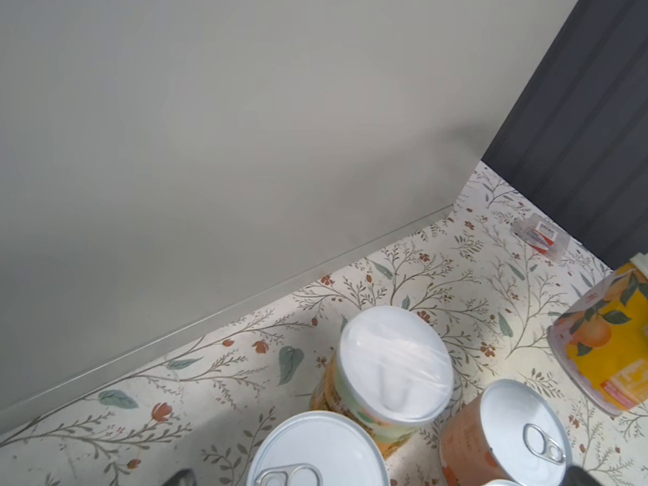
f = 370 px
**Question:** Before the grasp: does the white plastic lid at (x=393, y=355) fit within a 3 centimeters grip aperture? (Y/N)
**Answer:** N

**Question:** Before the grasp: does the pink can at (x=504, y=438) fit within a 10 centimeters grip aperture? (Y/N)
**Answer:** Y

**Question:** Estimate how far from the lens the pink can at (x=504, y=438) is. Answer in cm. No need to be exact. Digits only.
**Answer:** 25

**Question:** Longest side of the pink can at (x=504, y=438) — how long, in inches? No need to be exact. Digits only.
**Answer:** 4

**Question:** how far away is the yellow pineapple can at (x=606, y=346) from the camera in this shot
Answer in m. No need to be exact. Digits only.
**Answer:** 0.21

